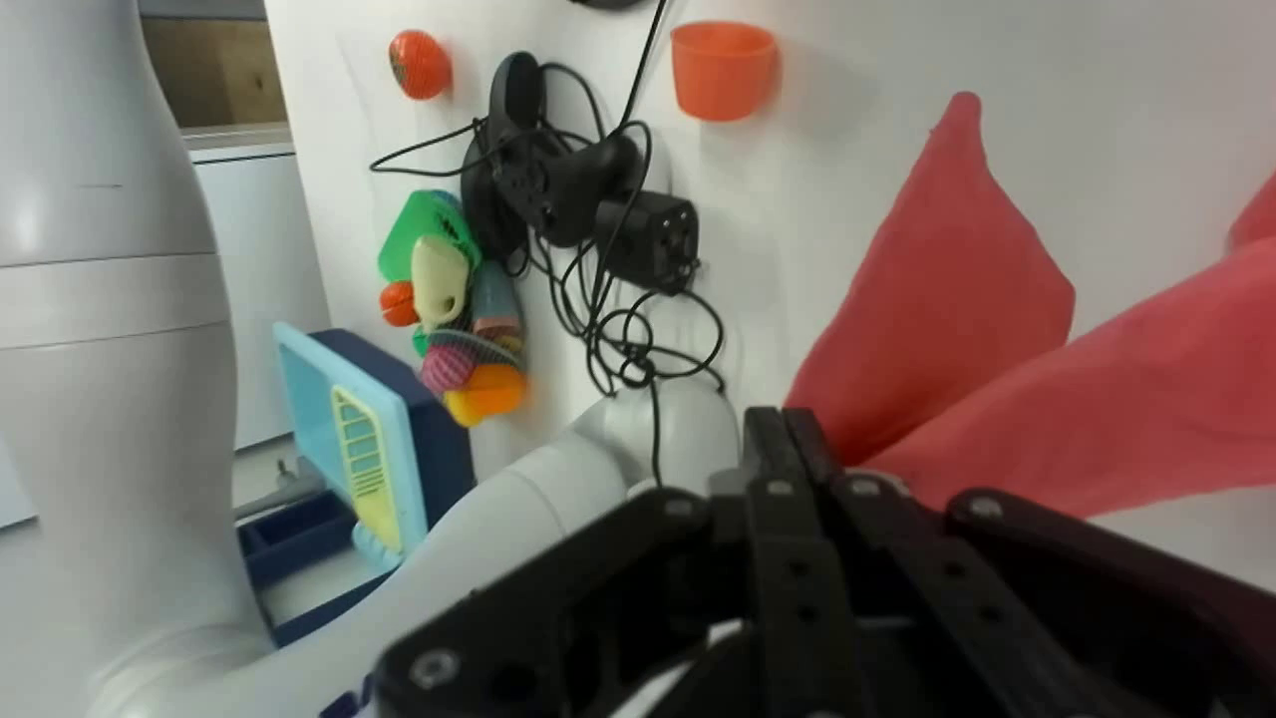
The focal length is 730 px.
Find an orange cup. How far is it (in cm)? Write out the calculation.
Pixel: (723, 75)
Edge pixels: (673, 71), (781, 71)
Apparent size = 781 − 673 = 108 px
Actual size ≈ 6.4 cm
Depth = focal length × actual size ÷ apparent size = 730 × 6.4 ÷ 108 = 43.3 cm
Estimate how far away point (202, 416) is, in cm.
33.6
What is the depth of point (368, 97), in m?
0.830
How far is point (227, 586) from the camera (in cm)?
37.9
